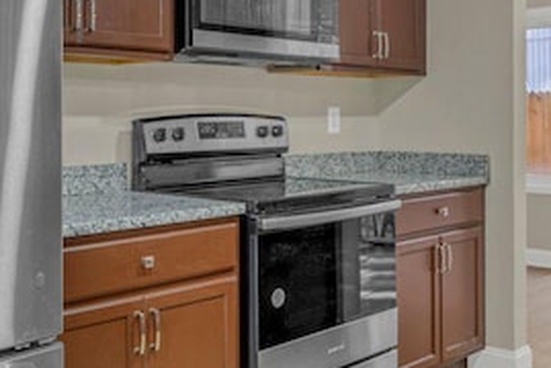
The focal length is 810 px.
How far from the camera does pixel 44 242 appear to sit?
1.69 metres

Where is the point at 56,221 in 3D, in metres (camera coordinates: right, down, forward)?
(-0.46, 0.08, 1.71)

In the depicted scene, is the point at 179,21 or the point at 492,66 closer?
the point at 179,21

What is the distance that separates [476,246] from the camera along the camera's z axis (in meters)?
3.71

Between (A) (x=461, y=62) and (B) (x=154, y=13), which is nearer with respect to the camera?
(B) (x=154, y=13)

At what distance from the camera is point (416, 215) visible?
11.0 ft

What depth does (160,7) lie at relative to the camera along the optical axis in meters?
2.71

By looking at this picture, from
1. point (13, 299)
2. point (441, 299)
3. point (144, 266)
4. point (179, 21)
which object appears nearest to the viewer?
point (13, 299)

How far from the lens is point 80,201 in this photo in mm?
2655

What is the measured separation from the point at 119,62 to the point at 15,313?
1367 mm

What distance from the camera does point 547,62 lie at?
6.82 m

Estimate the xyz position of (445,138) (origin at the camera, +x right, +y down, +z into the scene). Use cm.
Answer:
(81, -22, 384)

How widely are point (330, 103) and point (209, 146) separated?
926 mm

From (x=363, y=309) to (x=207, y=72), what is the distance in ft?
3.67

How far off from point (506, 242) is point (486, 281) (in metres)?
0.22

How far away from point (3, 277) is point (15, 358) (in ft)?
0.59

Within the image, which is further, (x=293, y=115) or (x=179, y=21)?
(x=293, y=115)

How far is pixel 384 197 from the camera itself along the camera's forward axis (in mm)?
3045

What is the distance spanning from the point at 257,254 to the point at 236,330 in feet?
0.83

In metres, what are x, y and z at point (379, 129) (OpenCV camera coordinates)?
(0.53, -0.28, 4.10)

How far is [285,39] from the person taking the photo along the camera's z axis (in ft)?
10.1

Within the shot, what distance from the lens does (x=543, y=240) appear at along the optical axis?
677cm

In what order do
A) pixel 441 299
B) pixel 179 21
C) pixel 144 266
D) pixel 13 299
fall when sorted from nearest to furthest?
pixel 13 299 → pixel 144 266 → pixel 179 21 → pixel 441 299
